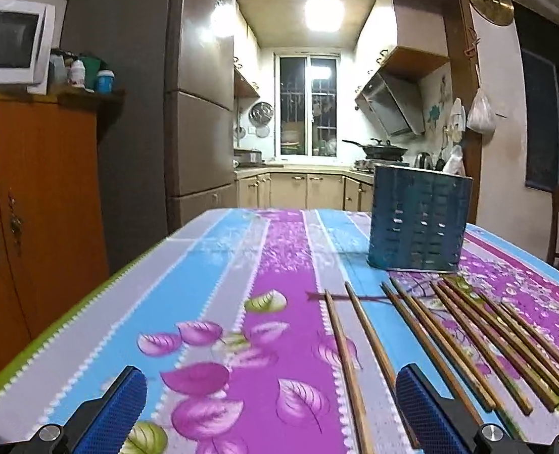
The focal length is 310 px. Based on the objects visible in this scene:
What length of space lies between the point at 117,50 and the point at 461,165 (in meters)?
1.717

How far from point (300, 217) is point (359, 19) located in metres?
2.747

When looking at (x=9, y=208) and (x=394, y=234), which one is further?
(x=9, y=208)

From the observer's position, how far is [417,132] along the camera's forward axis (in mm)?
2235

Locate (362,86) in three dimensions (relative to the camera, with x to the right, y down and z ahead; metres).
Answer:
(0.810, -1.404, 2.776)

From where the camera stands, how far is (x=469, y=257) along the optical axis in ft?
1.558

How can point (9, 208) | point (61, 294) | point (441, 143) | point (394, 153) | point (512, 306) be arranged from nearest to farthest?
point (512, 306) < point (9, 208) < point (61, 294) < point (441, 143) < point (394, 153)

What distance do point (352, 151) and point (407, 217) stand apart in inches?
129.81

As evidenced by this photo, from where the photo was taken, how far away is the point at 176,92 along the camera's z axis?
2.881 feet

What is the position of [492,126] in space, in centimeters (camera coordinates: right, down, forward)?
(113.4, -59.1, 133.5)

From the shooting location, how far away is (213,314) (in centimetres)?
28.2

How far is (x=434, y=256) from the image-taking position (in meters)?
0.392

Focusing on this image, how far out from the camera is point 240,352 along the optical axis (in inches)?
8.79

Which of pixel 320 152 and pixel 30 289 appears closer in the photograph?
pixel 30 289

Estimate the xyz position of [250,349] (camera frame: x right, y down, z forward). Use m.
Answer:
(-0.023, 0.095, 0.228)

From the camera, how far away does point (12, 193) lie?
527 mm

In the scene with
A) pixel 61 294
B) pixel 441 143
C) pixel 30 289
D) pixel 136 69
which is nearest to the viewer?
pixel 30 289

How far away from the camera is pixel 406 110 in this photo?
222.7 cm

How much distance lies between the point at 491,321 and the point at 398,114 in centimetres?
251.8

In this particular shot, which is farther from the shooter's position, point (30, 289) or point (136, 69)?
point (136, 69)

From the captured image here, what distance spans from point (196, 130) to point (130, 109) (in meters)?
0.248

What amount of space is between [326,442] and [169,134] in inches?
37.33

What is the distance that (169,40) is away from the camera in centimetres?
84.5
